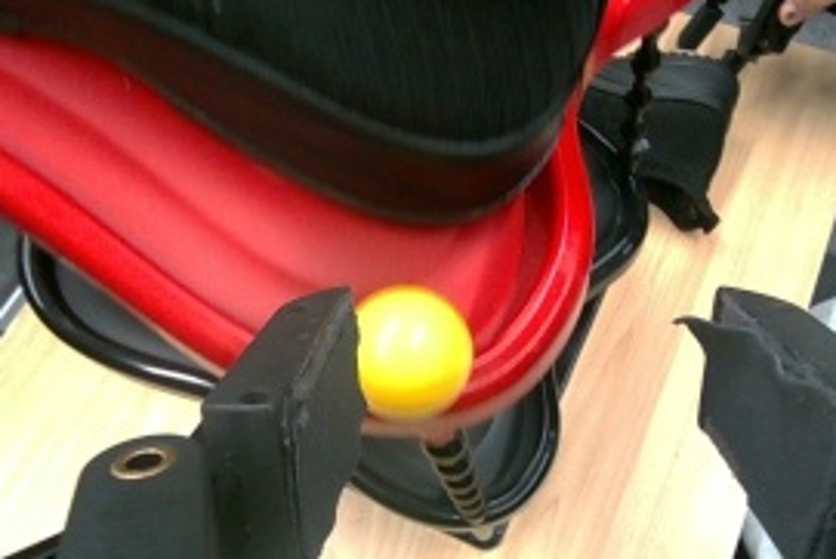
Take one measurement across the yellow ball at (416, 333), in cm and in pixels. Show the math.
Physical span ≈ 2.9 cm
Edge pixels: (416, 288), (416, 418)
Apparent span = 418 − 288 = 130 px
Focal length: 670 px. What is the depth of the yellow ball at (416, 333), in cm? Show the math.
Distance from the camera = focal length × physical span / apparent span = 670 × 2.9 / 130 = 14.9 cm
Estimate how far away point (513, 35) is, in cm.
13.9
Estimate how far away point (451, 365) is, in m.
0.151
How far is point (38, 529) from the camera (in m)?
0.496
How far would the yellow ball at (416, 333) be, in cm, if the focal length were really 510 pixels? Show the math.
Distance from the camera = focal length × physical span / apparent span = 510 × 2.9 / 130 = 11.4 cm
